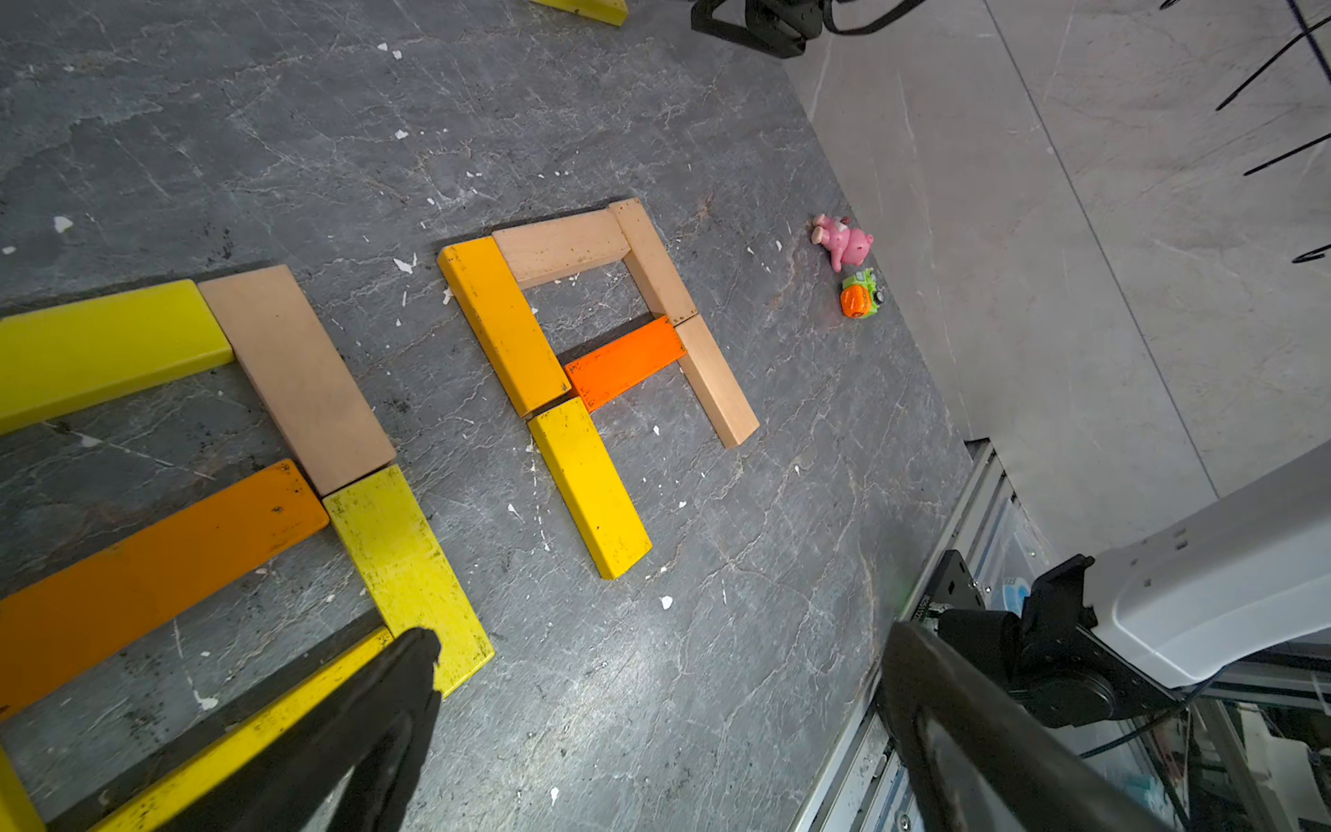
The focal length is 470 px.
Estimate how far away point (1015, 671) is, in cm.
33.3
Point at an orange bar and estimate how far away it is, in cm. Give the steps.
Location: (132, 593)
Endpoints: (119, 543), (166, 622)
Apparent span = √((166 − 119)² + (622 − 543)²) = 92 px
Actual span ≈ 2.8 cm
Distance = focal length × actual span ÷ apparent span = 470 × 2.8 ÷ 92 = 14.3 cm
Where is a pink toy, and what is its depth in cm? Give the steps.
Location: (839, 238)
Endpoints: (815, 224), (863, 261)
Apparent span = √((863 − 815)² + (261 − 224)²) = 61 px
Actual span ≈ 6.3 cm
Distance = focal length × actual span ÷ apparent span = 470 × 6.3 ÷ 61 = 48.5 cm
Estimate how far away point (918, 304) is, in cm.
62.1
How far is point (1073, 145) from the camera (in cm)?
47.3
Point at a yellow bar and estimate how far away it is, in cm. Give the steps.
Location: (376, 515)
Endpoints: (358, 481), (462, 680)
Apparent span = √((462 − 358)² + (680 − 481)²) = 225 px
Actual span ≈ 8.8 cm
Distance = focal length × actual span ÷ apparent span = 470 × 8.8 ÷ 225 = 18.4 cm
